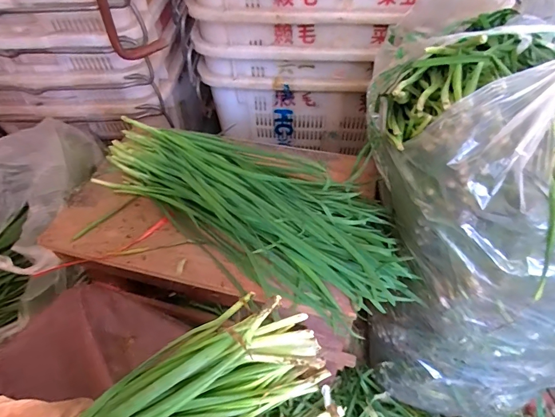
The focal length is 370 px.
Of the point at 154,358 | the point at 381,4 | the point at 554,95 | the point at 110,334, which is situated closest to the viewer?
the point at 154,358

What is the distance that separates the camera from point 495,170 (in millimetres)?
346

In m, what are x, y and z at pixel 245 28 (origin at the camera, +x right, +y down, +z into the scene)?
(-0.066, -0.374, 0.777)

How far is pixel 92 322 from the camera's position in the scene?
45.2 centimetres

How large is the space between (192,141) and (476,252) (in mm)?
437

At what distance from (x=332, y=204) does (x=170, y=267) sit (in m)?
0.255

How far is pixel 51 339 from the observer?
17.13 inches

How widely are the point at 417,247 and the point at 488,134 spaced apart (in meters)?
0.166

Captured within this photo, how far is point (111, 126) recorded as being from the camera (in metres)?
0.877

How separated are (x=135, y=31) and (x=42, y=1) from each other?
15.2 centimetres

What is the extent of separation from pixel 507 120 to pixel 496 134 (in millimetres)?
18

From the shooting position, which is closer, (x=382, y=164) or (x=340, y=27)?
(x=382, y=164)

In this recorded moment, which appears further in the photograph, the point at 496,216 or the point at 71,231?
the point at 71,231

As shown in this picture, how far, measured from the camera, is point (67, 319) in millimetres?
449

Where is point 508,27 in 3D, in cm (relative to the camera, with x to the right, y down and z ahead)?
(29.9, -23.4, 48.3)

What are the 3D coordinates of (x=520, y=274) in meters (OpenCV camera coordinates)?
(0.247, 0.067, 0.379)

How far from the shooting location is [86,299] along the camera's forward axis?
0.473m

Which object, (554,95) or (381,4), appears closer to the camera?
(554,95)

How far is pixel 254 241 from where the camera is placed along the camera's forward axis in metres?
0.553

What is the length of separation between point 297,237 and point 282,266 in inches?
2.11

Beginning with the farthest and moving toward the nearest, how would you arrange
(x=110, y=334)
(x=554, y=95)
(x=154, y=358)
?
(x=110, y=334) → (x=554, y=95) → (x=154, y=358)

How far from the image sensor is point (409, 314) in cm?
55.4

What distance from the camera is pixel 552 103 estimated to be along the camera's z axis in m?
0.353
